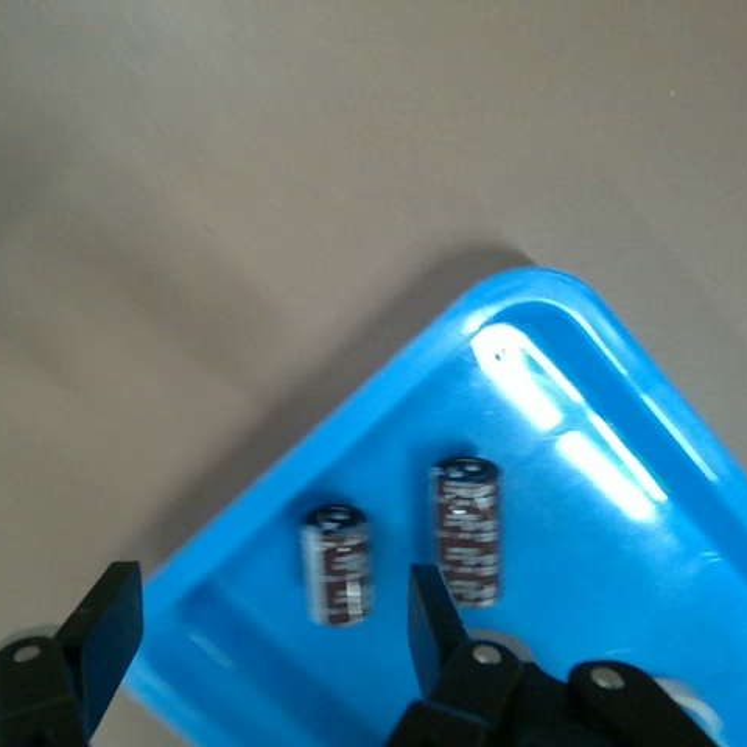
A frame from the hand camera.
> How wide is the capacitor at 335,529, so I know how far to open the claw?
2.8 centimeters.
